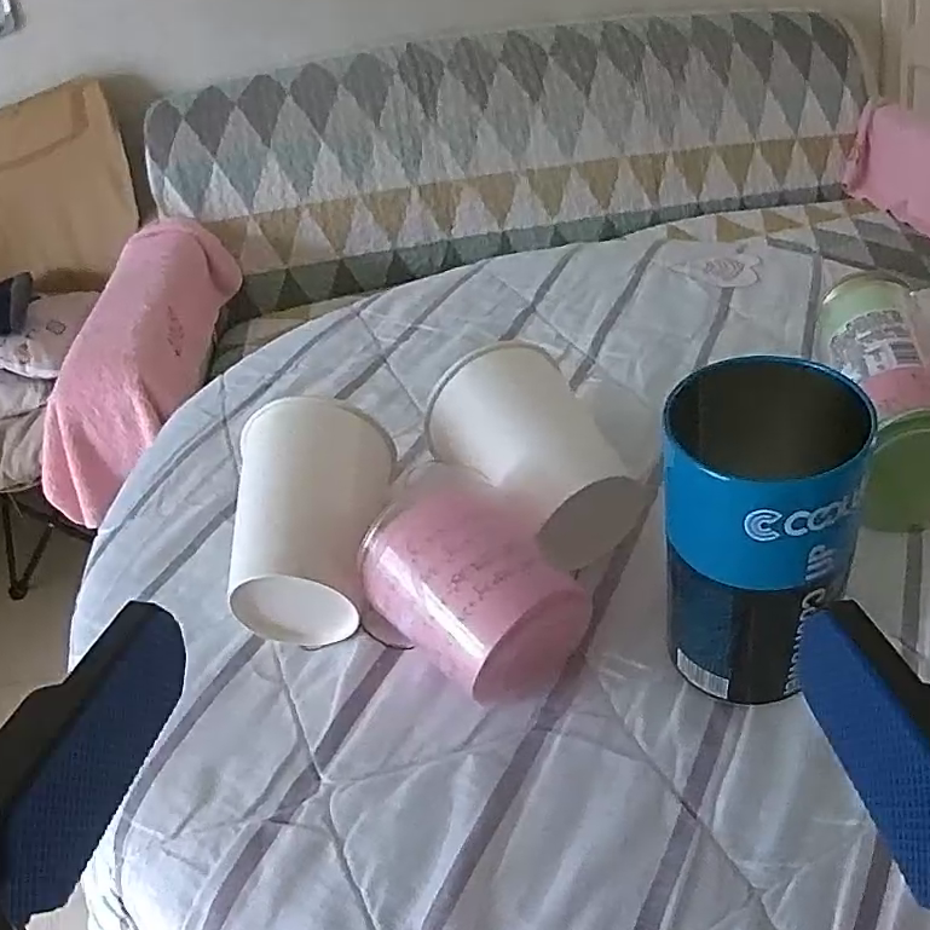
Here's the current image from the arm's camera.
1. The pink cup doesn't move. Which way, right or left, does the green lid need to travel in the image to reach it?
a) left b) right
a)
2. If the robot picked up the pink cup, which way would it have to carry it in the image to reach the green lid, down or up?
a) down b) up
b)
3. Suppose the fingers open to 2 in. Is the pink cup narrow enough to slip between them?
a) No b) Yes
a)
